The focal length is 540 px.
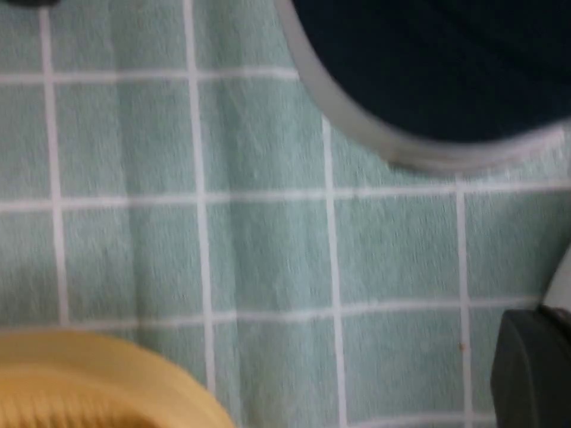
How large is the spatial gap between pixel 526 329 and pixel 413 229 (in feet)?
0.302

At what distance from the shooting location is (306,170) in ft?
0.619

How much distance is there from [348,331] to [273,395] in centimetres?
3.5

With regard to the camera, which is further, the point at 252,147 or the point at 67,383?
the point at 252,147

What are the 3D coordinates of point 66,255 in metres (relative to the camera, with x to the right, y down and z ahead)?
(-0.073, 0.014, 0.188)

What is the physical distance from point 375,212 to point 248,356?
2.67 inches

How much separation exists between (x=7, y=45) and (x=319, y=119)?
0.106 metres

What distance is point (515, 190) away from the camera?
0.193 metres

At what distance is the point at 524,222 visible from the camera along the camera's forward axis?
0.194m

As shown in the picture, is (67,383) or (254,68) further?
(254,68)

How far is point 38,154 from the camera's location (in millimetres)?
187

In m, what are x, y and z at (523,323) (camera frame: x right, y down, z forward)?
(0.047, 0.022, 0.104)

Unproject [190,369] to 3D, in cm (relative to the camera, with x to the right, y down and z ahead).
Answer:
(-3.3, 5.4, 18.9)

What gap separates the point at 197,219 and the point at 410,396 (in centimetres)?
10.0

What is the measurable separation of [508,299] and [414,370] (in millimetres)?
43

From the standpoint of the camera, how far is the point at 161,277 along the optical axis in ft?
0.616

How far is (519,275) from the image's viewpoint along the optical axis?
194mm

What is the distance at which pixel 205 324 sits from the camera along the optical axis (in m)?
0.189

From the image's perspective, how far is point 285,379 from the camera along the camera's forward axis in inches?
7.47

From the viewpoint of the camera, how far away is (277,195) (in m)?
0.188
